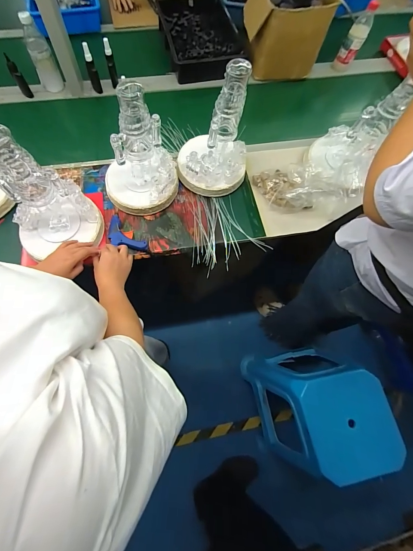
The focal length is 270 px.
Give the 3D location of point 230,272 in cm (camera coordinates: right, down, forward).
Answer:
(10.8, -2.9, 129.9)

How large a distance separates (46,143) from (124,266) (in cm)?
76.4

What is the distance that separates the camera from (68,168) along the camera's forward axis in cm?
76.3

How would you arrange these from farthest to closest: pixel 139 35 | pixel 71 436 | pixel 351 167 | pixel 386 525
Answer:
pixel 386 525, pixel 139 35, pixel 351 167, pixel 71 436

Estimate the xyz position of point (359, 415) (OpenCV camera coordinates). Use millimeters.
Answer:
(482, 435, 975)

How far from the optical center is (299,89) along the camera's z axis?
103.2 centimetres

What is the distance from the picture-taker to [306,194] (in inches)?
29.06

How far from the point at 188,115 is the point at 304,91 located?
19.65 inches

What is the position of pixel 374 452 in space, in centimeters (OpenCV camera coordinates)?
(50.5, 52.7, 94.9)

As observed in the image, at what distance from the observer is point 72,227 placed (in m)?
0.67

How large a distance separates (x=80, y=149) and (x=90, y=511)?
1.19 m

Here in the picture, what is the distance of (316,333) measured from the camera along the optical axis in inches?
53.36

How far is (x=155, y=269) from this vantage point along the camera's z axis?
1318mm

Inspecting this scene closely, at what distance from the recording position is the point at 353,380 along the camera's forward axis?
1.00 m

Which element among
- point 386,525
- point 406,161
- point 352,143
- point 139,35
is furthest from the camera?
point 386,525

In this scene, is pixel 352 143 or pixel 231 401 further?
pixel 231 401

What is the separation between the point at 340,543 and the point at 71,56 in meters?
2.03

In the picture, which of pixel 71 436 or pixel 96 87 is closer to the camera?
pixel 71 436

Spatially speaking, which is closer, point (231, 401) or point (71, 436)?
point (71, 436)

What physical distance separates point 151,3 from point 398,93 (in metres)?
1.11

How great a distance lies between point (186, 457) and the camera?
4.201 feet

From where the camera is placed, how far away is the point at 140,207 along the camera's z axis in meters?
0.71

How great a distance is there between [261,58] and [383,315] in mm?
924
